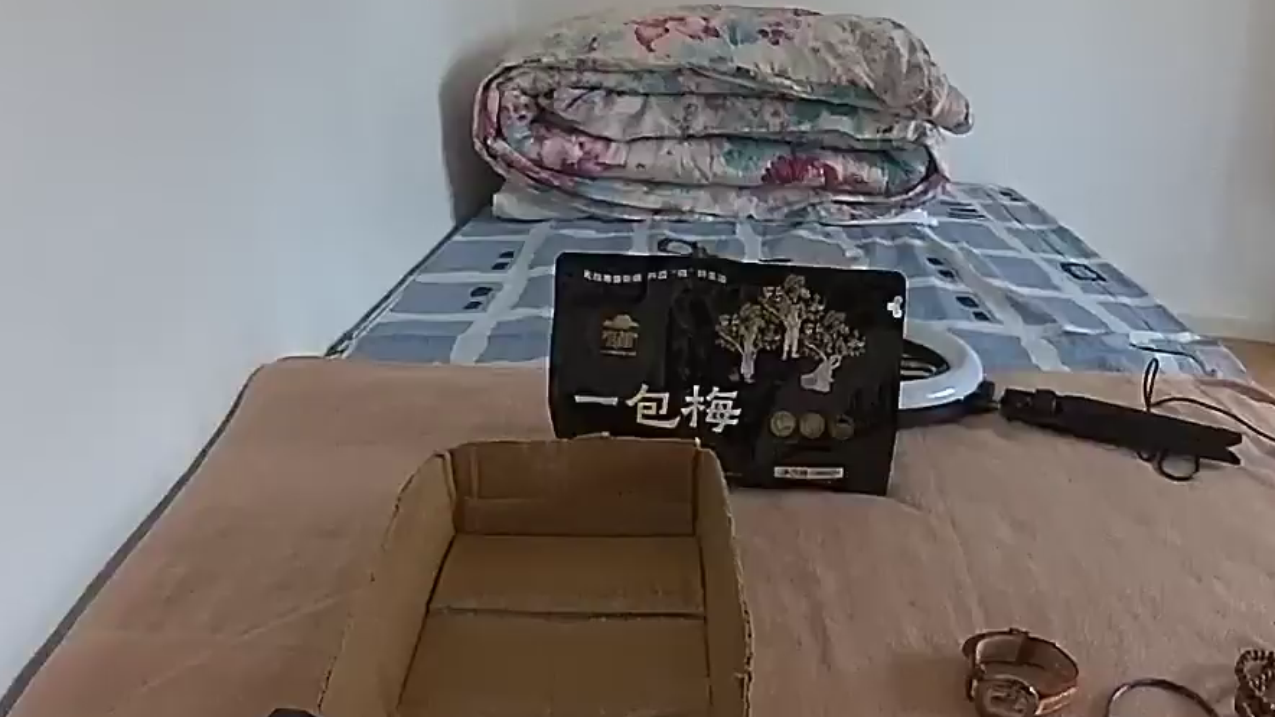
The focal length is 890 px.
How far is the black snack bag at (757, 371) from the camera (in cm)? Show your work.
Real size: about 23.7 cm
Edge pixels: (549, 351), (900, 386)
Apparent size = sqrt((900 - 549)^2 + (386 - 351)^2) = 353 px
Distance from the camera = focal length * real size / apparent size = 890 * 23.7 / 353 = 59.8 cm
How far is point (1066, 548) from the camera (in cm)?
54.8
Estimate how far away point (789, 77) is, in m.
1.19
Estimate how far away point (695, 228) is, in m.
1.28
